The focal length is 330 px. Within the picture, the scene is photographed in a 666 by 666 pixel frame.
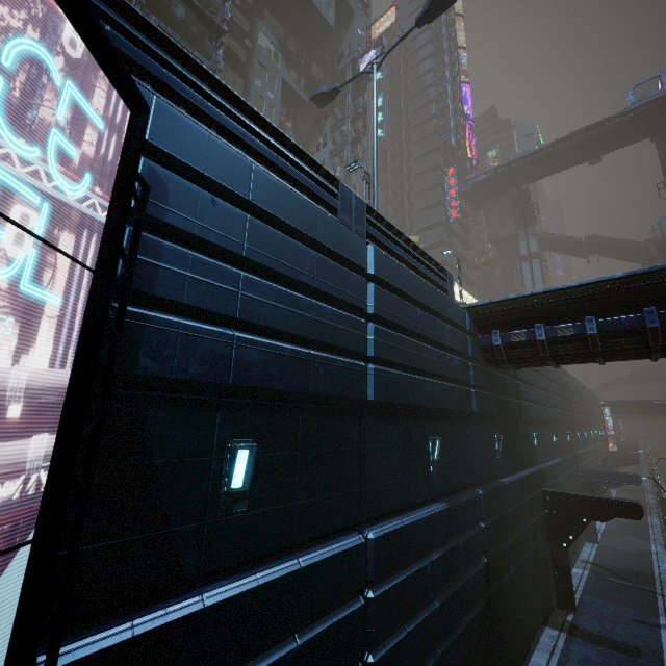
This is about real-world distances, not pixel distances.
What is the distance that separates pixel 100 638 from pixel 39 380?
97.2 inches

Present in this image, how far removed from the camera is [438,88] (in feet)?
165

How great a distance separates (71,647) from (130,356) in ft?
8.57

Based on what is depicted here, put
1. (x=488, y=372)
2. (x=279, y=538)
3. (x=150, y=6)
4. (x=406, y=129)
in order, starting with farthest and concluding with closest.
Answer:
(x=406, y=129), (x=150, y=6), (x=488, y=372), (x=279, y=538)

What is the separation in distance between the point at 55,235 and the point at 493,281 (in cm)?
6668

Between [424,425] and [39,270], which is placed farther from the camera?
[424,425]

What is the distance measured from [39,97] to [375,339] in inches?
238

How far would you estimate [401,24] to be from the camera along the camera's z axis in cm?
5556

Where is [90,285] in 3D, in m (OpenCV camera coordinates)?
(-2.21, -0.43, 3.03)

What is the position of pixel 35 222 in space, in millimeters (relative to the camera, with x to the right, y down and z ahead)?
(-2806, -1047, 3145)

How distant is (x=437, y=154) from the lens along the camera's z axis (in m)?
47.7

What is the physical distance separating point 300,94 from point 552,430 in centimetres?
3360

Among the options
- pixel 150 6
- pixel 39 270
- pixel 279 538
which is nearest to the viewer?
pixel 39 270

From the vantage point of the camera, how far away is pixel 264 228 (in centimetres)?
529

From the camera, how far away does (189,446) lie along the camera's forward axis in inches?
162

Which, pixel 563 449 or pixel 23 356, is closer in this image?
pixel 23 356

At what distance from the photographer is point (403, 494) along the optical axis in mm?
7508

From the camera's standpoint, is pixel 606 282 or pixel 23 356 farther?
pixel 606 282

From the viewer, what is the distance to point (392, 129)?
5331cm

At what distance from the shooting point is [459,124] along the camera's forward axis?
163ft

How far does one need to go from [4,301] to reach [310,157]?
5.83 m

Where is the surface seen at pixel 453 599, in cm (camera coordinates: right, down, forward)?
(292, 648, 808)

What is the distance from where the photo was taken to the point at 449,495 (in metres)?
9.55
